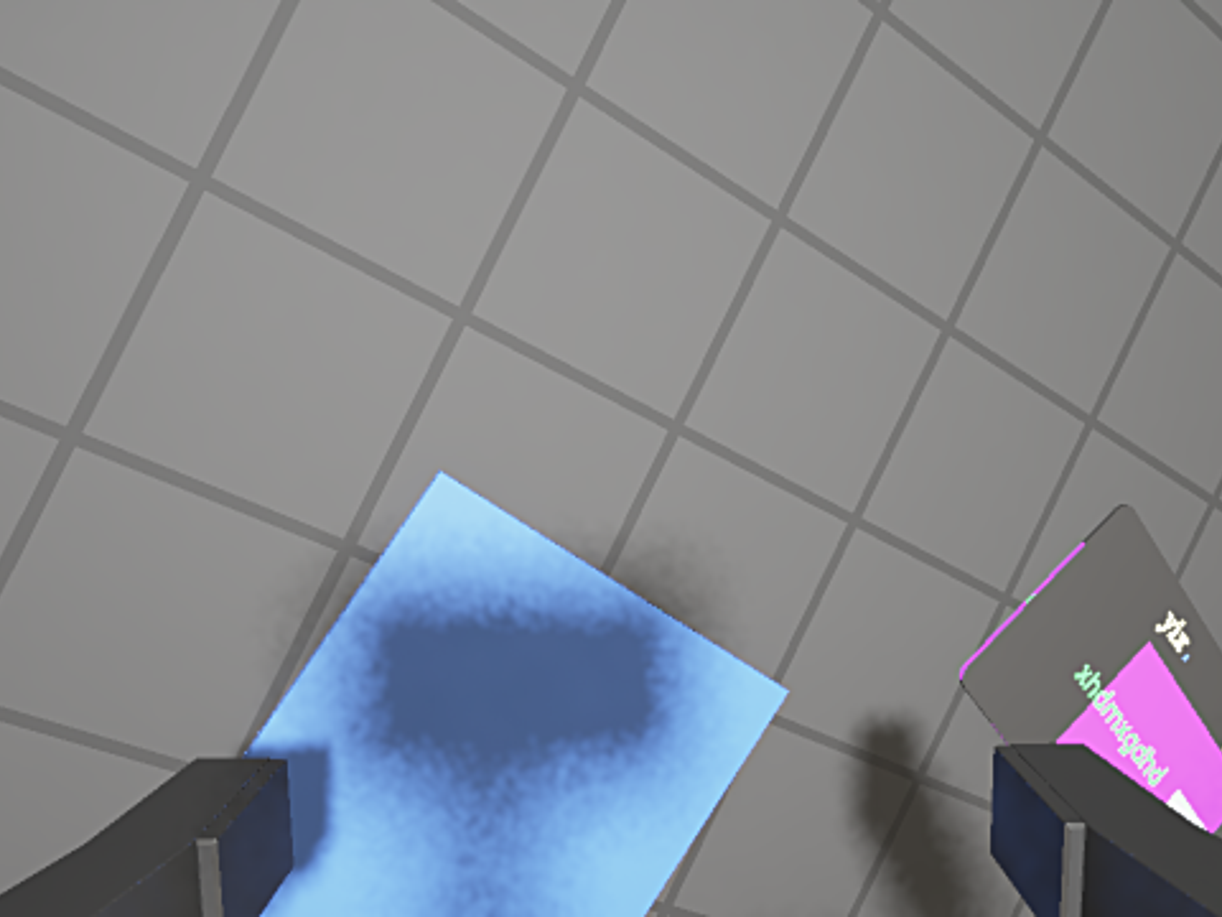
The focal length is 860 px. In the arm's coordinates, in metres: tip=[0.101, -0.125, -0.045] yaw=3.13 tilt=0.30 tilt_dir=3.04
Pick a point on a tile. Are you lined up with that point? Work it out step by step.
Tile: at (502, 732)
Where the gripper would land: (575, 692)
Error right in the image: about -0.013 m
Error up in the image: about -0.005 m
Image right, in the arm's axes = (cos(yaw), sin(yaw)) = (cos(3.13), sin(3.13)) = (-1.000, 0.012)
Image up, in the arm's axes = (-sin(yaw), cos(yaw)) = (-0.012, -1.000)
Move = error right * image right + error up * image up = -0.013 * (-1.000, 0.012) + (-0.005) * (-0.012, -1.000) = (0.013, 0.005) m
Target = tip + move = (0.101, -0.125) + (0.013, 0.005) = (0.114, -0.120) m
Distance to move = sqrt(0.013^2 + 0.005^2) = 0.014 m
Lined up (within 0.02 m)? 0.014 < 0.02, so yes
